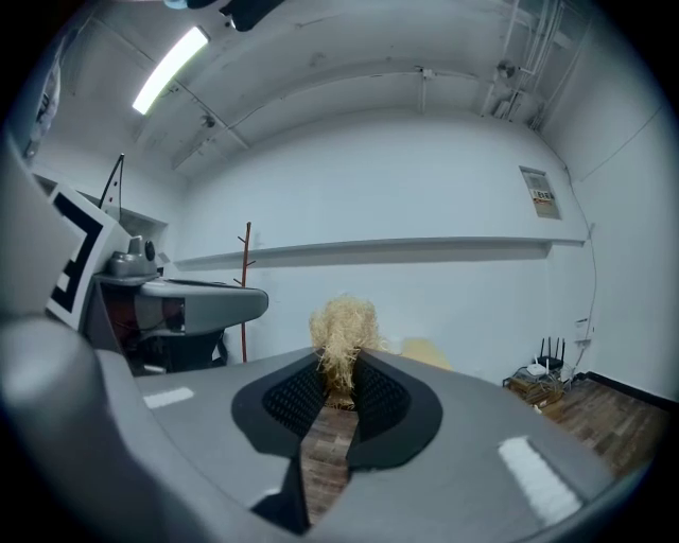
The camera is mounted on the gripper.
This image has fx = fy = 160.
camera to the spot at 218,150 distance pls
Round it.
It's about 175 cm away.
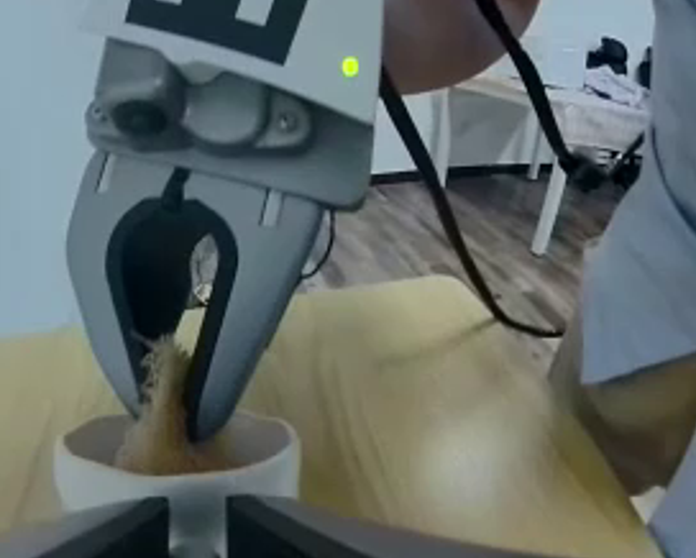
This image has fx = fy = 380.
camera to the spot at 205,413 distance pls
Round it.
It's about 13 cm away.
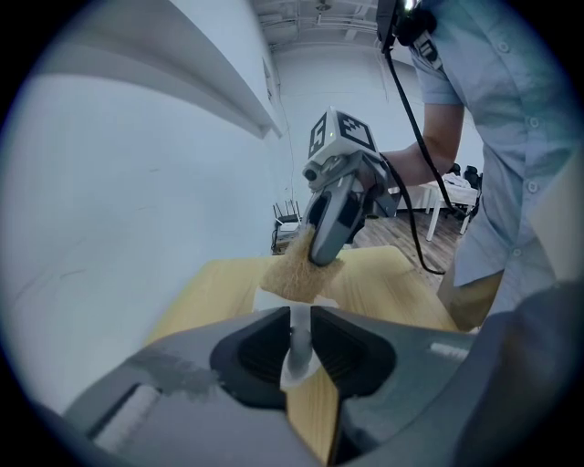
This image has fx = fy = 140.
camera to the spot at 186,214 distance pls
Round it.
It's about 38 cm away.
